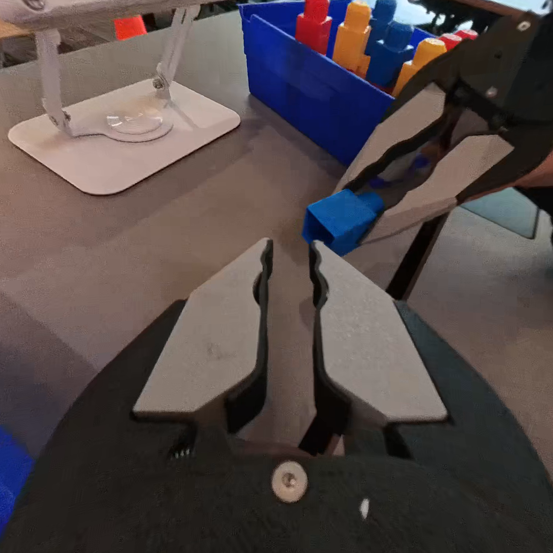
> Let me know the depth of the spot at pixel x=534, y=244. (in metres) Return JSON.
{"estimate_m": 0.326}
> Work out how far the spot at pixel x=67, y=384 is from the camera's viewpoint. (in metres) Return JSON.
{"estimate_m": 0.208}
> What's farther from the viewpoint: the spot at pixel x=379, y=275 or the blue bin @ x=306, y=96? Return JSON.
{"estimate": "blue bin @ x=306, y=96"}
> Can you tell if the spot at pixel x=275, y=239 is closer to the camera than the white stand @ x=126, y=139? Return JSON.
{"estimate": true}
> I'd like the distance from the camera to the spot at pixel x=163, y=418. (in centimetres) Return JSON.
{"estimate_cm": 6.5}
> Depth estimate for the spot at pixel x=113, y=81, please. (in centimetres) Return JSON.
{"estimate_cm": 43.8}
